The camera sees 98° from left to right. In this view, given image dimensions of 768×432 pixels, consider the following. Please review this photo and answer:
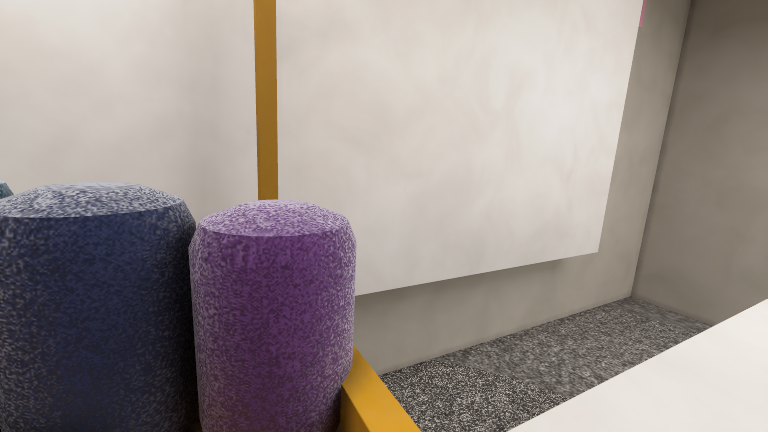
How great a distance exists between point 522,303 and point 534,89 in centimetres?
138.9

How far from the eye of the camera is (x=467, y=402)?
1.649 metres

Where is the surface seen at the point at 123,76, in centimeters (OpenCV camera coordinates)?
(-68.6, -36.8, 89.3)

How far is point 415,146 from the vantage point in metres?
1.370

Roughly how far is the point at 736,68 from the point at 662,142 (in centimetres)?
61.8

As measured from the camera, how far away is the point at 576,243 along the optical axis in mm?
2058

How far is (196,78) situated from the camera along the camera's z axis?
971mm

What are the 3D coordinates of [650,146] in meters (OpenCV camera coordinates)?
(2.122, -0.553, 2.698)

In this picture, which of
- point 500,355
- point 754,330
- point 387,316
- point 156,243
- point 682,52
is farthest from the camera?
point 682,52

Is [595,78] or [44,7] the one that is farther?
[595,78]

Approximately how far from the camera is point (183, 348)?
493 mm

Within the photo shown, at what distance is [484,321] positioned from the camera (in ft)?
7.024

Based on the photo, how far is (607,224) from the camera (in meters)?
2.617

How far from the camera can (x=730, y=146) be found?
242.1 centimetres

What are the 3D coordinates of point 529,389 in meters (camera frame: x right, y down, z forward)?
(0.757, 0.903, 1.763)

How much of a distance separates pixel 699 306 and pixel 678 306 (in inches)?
5.31

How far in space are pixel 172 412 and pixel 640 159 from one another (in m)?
3.264

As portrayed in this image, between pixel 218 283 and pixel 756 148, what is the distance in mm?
3377

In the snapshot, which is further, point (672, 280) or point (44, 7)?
point (672, 280)

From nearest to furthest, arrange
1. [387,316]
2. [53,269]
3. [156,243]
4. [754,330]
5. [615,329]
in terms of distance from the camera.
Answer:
[53,269], [156,243], [754,330], [387,316], [615,329]

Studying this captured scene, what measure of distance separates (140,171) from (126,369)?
0.712 meters

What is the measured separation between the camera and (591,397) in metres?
0.655

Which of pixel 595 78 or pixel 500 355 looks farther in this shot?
pixel 500 355
